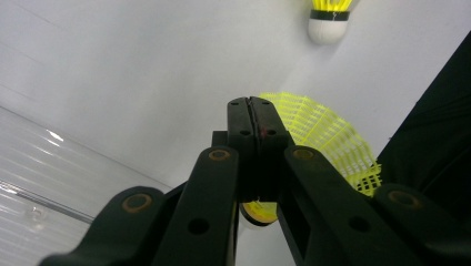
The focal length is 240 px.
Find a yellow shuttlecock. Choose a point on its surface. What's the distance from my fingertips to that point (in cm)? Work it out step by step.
Where the fingertips would meet: pixel (246, 122), depth ≈ 10.8 cm
Yellow shuttlecock: pixel (329, 12), depth ≈ 16.0 cm
Forward = object depth - fingertip depth = 16.0 - 10.8 = 5.2 cm
Right of the fingertips ≈ 5.8 cm
Down from the fingertips ≈ -7.6 cm
Distance = √(forward² + right² + down²) = √(5.2² + 5.8² + (-7.6)²) = 10.9 cm
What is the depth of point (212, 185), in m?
0.07
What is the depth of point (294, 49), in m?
0.19
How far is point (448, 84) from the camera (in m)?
0.26
